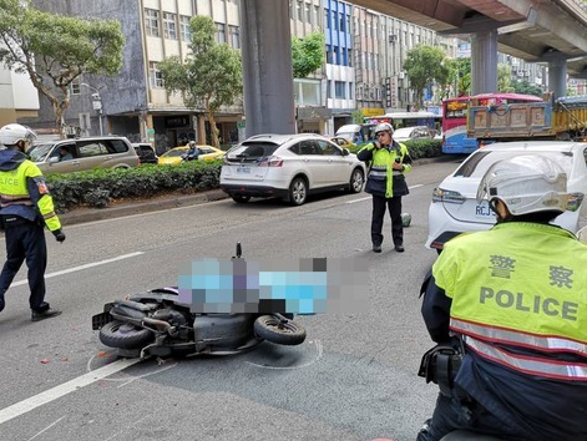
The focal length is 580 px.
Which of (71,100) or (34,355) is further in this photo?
(71,100)

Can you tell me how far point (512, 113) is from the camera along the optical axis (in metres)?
15.9

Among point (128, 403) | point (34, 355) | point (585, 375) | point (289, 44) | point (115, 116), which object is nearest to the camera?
point (585, 375)

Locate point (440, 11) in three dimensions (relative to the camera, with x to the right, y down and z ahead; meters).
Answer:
(7.24, -10.28, 28.36)

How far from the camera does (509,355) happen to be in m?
1.84

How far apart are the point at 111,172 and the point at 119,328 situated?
30.9 ft

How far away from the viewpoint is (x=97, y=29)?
25.4m

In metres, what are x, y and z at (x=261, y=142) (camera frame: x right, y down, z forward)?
(-0.72, -1.74, 12.88)

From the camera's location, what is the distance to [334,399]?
3669 millimetres

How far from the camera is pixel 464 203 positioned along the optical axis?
6364 mm

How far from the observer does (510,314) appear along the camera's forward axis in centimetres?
185

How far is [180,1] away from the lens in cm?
4001

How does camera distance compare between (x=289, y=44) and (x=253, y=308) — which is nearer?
(x=253, y=308)

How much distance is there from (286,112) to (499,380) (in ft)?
51.3

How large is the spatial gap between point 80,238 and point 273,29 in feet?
30.8

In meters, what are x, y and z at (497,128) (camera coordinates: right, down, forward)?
(5.64, -2.53, 15.94)

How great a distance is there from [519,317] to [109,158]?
16011mm

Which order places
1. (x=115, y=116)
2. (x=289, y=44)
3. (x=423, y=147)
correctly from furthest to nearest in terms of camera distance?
(x=115, y=116), (x=423, y=147), (x=289, y=44)

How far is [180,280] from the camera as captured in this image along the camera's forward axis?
4.31 m

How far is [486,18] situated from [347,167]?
1959 cm

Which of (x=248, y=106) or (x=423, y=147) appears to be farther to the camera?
(x=423, y=147)

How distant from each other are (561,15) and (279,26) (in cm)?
2330

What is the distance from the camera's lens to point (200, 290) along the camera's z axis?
4.15m
